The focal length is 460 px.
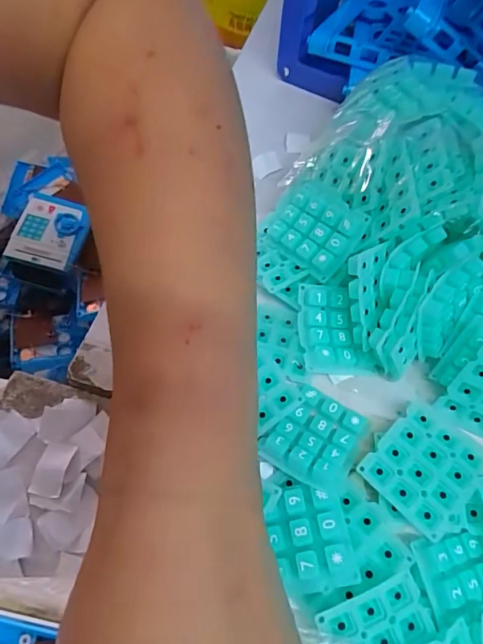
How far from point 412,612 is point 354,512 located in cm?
4.9

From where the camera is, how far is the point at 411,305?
10.31 inches

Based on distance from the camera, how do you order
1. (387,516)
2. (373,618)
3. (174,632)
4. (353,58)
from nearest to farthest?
1. (174,632)
2. (373,618)
3. (387,516)
4. (353,58)

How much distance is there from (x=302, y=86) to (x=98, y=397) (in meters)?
0.363

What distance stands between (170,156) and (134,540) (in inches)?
4.65

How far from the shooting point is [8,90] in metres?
0.208

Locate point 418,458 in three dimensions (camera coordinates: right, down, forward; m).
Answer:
(0.095, 0.074, 0.245)

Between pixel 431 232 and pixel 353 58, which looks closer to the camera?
pixel 431 232

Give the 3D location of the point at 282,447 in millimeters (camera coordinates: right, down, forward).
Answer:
(22, 68, 249)

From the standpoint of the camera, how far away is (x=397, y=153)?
0.283 meters

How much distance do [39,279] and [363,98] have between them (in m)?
0.762

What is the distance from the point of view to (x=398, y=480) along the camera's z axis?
24.0 centimetres

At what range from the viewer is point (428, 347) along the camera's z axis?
274 mm

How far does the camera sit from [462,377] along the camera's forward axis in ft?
0.851

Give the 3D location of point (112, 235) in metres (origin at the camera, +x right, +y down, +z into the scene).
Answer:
(-0.045, -0.030, 0.161)

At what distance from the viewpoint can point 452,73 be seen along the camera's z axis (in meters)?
0.322

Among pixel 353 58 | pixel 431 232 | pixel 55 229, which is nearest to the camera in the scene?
pixel 431 232

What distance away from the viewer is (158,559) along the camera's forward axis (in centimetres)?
11.4

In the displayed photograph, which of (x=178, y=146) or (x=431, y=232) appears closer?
(x=178, y=146)

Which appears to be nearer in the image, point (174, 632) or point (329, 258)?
point (174, 632)

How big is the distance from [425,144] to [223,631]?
27.5cm

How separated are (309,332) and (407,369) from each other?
0.227 ft

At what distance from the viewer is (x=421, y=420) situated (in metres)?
0.258
